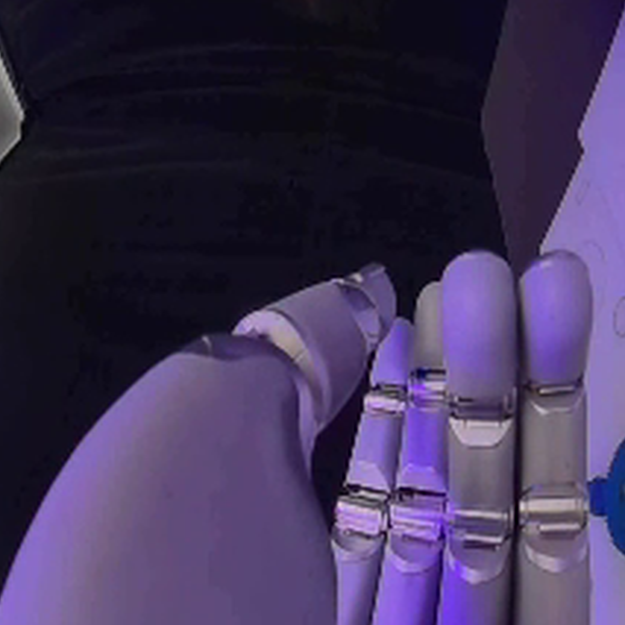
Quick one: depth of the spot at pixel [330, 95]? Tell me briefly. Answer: About 1145 mm.
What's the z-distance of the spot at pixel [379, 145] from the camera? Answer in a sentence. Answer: Its depth is about 1043 mm.
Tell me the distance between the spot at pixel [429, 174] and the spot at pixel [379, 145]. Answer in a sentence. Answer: I'd say 144 mm.
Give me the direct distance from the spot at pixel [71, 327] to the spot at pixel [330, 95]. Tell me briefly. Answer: About 868 mm, straight-line.
